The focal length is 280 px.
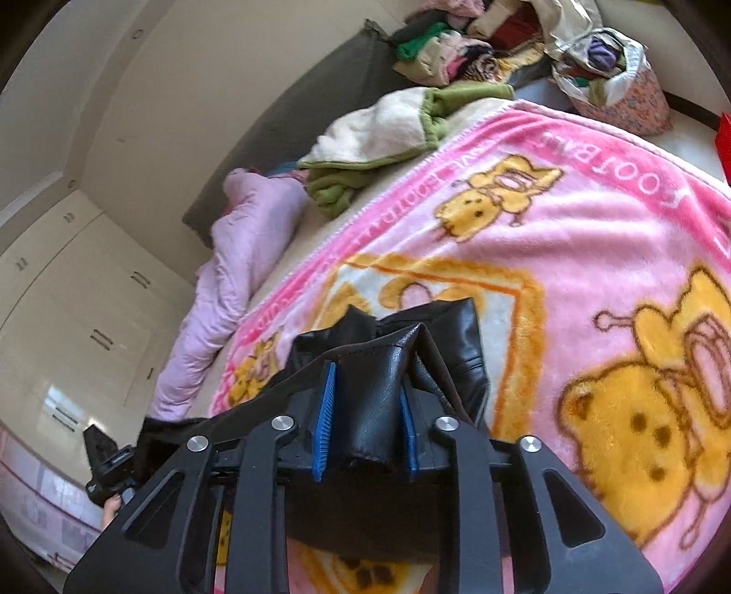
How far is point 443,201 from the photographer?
46.5 cm

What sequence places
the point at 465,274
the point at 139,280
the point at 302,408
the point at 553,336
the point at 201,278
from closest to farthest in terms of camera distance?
the point at 302,408, the point at 553,336, the point at 465,274, the point at 201,278, the point at 139,280

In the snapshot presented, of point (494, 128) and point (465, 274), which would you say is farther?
point (494, 128)

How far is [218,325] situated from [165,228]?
2089 millimetres

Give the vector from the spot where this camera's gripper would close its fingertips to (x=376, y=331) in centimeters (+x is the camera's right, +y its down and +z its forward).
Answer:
(1.6, 0.3, 22.7)

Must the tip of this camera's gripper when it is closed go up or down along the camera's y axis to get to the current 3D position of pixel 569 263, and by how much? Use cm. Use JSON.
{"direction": "up", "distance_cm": 7.3}

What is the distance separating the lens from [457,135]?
589mm

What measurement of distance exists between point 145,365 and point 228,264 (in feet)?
5.86

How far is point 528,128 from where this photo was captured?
0.40 meters

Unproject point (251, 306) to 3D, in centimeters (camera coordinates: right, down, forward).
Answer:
(-39.8, 2.5, 95.1)

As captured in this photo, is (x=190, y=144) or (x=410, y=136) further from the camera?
(x=190, y=144)

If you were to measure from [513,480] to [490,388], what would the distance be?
0.598 feet

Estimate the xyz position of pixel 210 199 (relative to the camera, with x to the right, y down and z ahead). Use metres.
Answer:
(-1.241, -0.816, 1.935)

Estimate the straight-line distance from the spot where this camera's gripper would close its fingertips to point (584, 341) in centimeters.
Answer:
18.8

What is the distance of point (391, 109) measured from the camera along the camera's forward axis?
731 millimetres

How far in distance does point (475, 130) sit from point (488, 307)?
504 millimetres

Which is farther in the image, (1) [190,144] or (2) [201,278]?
(1) [190,144]

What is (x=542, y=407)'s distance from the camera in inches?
6.98

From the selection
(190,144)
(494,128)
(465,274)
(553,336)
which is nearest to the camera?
(553,336)

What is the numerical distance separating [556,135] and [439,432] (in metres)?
0.51

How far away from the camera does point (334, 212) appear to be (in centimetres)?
87.5

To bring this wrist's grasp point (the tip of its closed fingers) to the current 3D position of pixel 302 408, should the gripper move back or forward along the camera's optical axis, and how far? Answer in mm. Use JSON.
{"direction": "back", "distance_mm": 38}

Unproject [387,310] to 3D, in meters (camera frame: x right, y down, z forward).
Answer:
(0.035, 0.016, 0.398)

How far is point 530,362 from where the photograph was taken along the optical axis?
0.21m

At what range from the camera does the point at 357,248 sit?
576mm

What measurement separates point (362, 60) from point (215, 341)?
1.84 metres

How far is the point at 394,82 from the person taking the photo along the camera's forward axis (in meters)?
1.42
